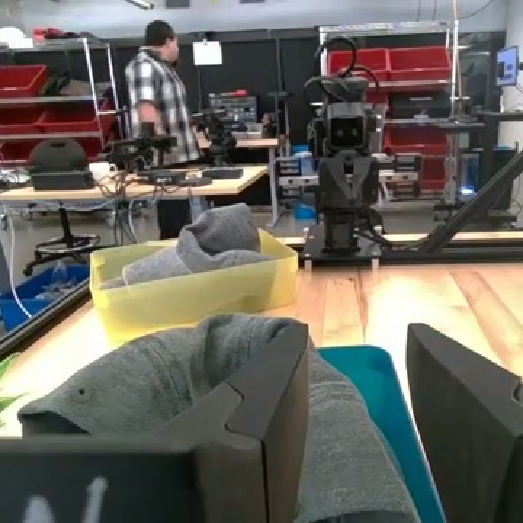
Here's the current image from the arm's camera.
how far should the hand go to the side and up or down to be in front of the blue tray located at column 363, row 362
Reply in plain English.
In its own frame, the gripper should go toward the blue tray located at column 363, row 362 by 2.3 centimetres right and 13.2 centimetres down.
What is the forward (approach-axis) distance from the jaw tips to the blue tray located at column 363, row 362? Reply in plain English.
Along where the gripper points, the separation between its tips and the blue tray located at column 363, row 362 is 20.8 centimetres.
